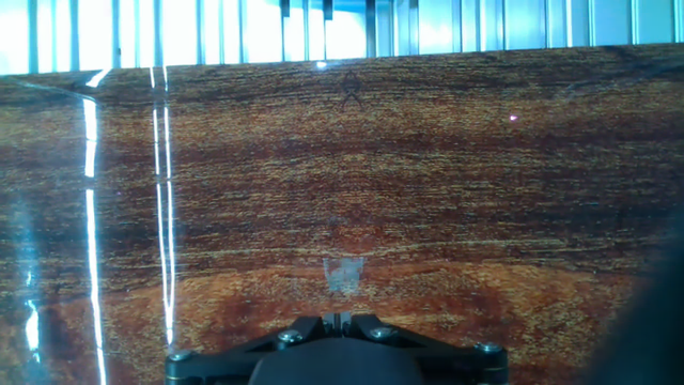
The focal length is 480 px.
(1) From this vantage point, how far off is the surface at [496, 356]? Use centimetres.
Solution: Around 12 centimetres.
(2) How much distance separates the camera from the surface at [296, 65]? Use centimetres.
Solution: It's 45 centimetres away.
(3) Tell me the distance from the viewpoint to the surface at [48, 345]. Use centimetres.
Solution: 45 centimetres, roughly.
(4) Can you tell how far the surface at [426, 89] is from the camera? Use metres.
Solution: Approximately 0.45 metres.
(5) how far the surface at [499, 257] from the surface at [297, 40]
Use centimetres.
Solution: Straight line: 27 centimetres.
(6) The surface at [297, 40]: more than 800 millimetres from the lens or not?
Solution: No.
